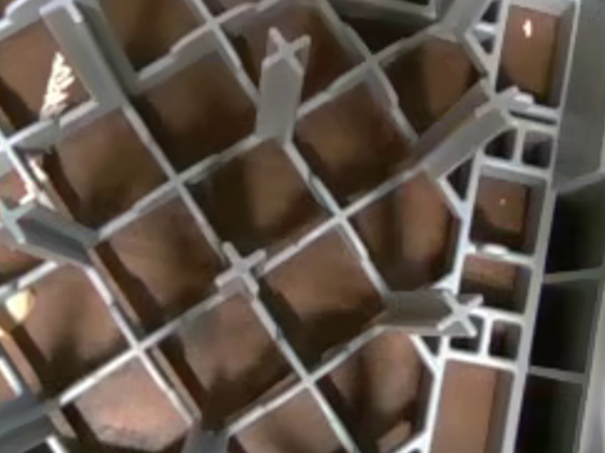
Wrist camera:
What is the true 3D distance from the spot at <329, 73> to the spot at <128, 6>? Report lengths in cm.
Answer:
About 7.3cm, straight-line.
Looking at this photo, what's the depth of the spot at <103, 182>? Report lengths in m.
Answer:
Roughly 0.279m from the viewpoint.
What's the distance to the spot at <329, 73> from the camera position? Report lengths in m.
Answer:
0.285m or so.
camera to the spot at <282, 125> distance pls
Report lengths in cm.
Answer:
The depth is 26.3cm.
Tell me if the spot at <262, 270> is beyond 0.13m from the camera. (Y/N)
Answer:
Y
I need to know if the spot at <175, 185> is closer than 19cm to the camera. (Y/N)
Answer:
N
